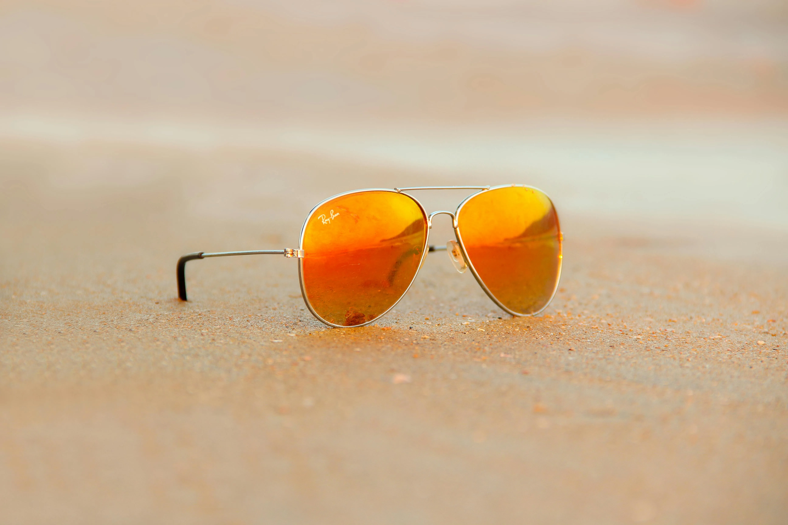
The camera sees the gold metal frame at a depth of 37 cm.
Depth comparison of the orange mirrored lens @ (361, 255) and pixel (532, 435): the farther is the orange mirrored lens @ (361, 255).
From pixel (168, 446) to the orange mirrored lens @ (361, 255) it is 12 cm.
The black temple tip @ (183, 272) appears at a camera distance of 40 cm.
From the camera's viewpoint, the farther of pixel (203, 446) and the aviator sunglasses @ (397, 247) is the aviator sunglasses @ (397, 247).
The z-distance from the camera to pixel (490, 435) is 27 cm.
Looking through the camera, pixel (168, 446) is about 26 cm away.
